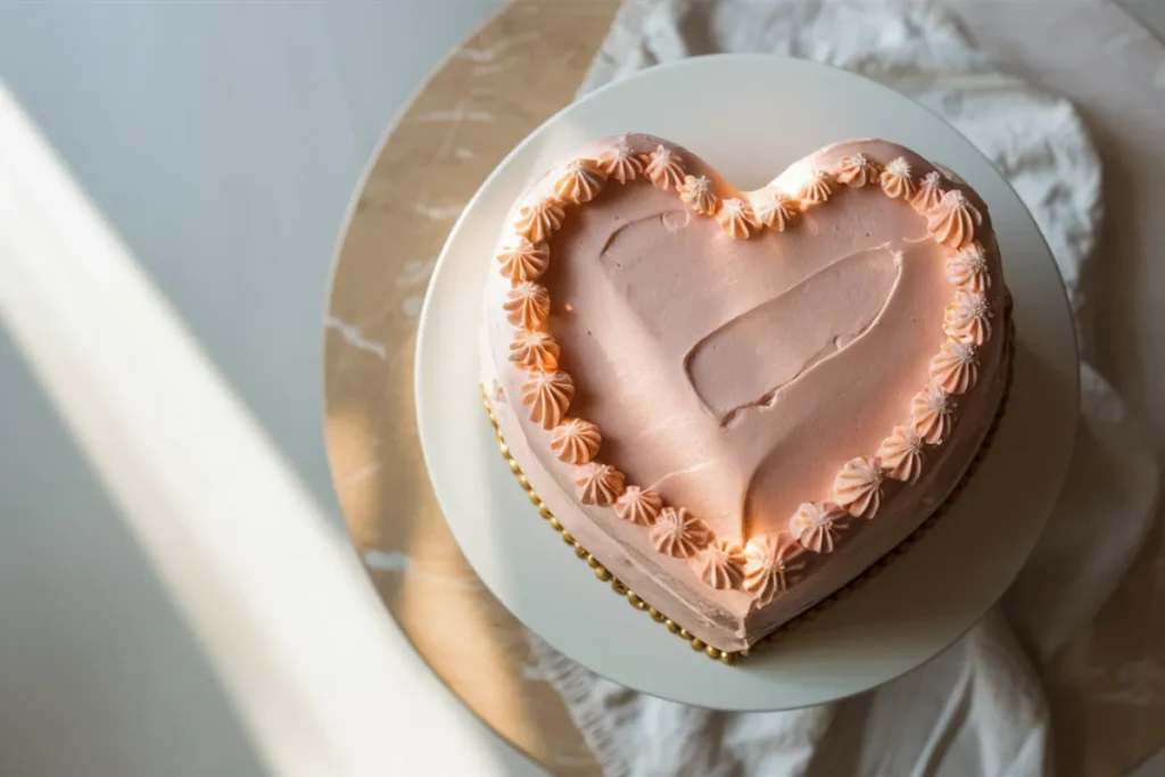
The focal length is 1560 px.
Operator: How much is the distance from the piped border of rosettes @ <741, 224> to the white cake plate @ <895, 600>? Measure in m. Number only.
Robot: 0.175
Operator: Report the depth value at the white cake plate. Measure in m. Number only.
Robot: 0.659
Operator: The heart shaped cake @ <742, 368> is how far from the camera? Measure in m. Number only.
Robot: 0.605
